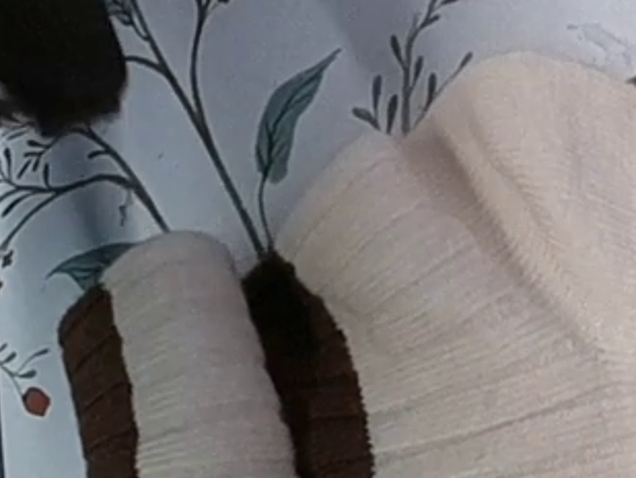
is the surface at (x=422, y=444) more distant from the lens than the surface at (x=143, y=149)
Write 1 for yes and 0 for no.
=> 0
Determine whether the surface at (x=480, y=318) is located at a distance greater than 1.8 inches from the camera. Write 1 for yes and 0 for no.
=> 1
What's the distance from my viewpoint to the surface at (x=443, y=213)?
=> 3.5 inches
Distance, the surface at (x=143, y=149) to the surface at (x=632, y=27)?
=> 3.9 inches
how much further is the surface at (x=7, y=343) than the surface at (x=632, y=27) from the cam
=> 1.5 inches
